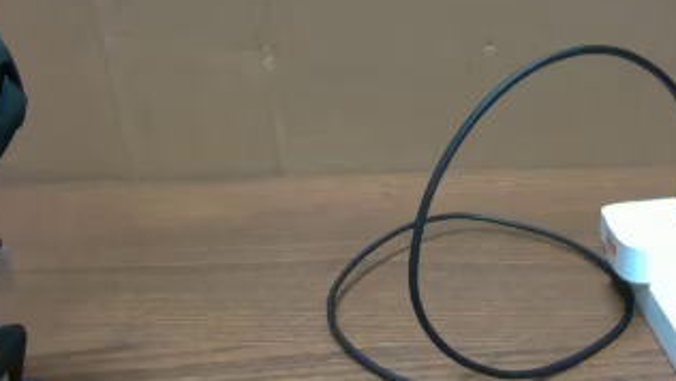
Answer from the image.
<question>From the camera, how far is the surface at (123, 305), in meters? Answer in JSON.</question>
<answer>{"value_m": 0.476}</answer>
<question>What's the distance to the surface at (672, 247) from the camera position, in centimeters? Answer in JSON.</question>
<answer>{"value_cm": 37.5}</answer>
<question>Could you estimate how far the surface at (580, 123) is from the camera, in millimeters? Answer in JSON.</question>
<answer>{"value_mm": 582}</answer>
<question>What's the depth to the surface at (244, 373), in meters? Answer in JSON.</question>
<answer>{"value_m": 0.397}</answer>
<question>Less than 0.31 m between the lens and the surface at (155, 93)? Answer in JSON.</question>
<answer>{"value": false}</answer>
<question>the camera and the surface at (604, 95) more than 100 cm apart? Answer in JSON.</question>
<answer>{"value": false}</answer>
